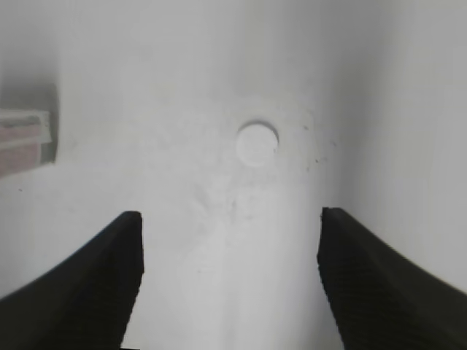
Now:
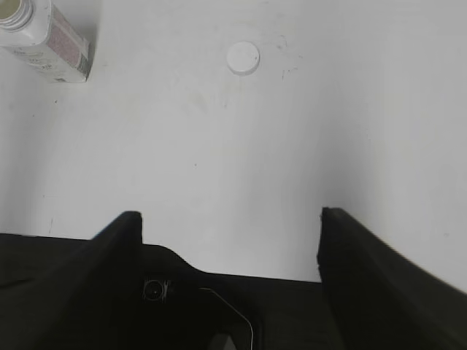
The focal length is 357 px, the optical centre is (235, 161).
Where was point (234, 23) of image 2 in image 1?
[243, 89]
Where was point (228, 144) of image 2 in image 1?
[239, 251]
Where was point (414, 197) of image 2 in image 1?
hidden
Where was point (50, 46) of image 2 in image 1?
out of view
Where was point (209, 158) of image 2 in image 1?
[217, 266]
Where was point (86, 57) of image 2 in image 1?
[48, 140]
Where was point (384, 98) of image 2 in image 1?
[438, 204]
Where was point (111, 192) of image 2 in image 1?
hidden
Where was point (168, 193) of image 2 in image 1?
[173, 303]
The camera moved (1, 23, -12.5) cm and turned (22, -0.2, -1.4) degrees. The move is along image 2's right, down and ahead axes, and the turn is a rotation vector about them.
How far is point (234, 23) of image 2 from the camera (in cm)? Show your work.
Match in image 1: (243, 89)
Lens distortion: small
Corrected for the turn = (243, 89) rotated by (-22, 0.2, 1.4) degrees = (244, 228)
Disparity in y = 228 − 23 = 205 px
Pixels from centre = 228 − 161 = 67 px
Depth = (focal length × move down − pixels from centre × move ahead) / disparity = (357 × 23 − 67 × (-12.5)) / 205 = (8211 − (-837.5)) / 205 = 9048.5 / 205 = 44.1 cm
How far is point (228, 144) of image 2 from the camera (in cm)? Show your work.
Match in image 1: (239, 251)
Lens distortion: small
Corrected for the turn = (239, 251) rotated by (-22, 0.2, 1.4) degrees = (237, 422)
Disparity in y = 422 − 144 = 278 px
Pixels from centre = 422 − 161 = 261 px
Depth = (focal length × move down − pixels from centre × move ahead) / disparity = (357 × 23 − 261 × (-12.5)) / 278 = (8211 − (-3262.5)) / 278 = 11473.5 / 278 = 41.3 cm
